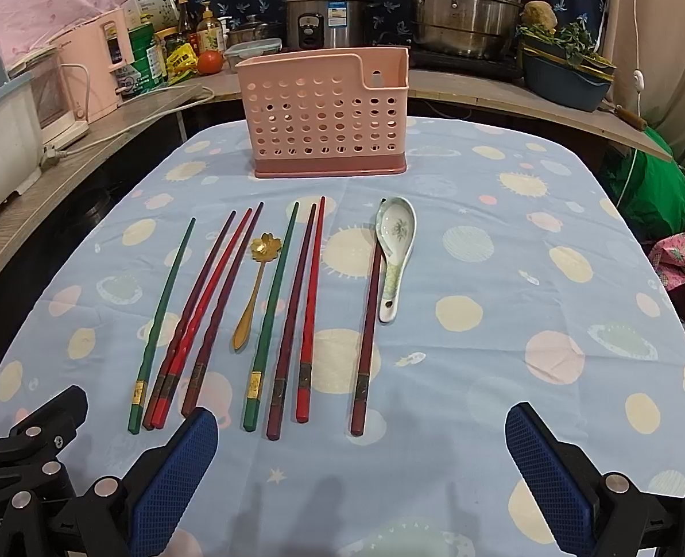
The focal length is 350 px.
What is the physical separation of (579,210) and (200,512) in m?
0.465

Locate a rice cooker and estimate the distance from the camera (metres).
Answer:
(326, 11), 0.728 metres

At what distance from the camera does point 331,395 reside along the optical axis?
213mm

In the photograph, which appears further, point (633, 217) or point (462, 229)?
point (633, 217)

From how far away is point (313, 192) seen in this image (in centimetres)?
38.5

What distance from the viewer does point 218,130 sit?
0.583m

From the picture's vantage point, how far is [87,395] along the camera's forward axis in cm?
21.7

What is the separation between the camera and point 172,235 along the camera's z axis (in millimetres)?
350

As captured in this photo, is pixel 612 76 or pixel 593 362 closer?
pixel 593 362

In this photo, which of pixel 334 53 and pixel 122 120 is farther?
pixel 122 120

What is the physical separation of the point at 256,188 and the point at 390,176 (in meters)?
0.155

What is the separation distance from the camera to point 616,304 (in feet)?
0.808

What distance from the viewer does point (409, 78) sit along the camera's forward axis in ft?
2.178

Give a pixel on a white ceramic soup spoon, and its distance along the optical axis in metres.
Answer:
(395,258), 0.294 metres

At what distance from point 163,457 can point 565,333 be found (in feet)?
0.870

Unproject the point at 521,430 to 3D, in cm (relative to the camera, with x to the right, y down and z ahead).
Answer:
(5.4, 4.6, 9.1)

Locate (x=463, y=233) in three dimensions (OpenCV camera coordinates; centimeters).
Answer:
(11.1, -4.3, 31.5)

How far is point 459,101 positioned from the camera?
1.944 feet

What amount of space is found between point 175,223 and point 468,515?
15.15 inches
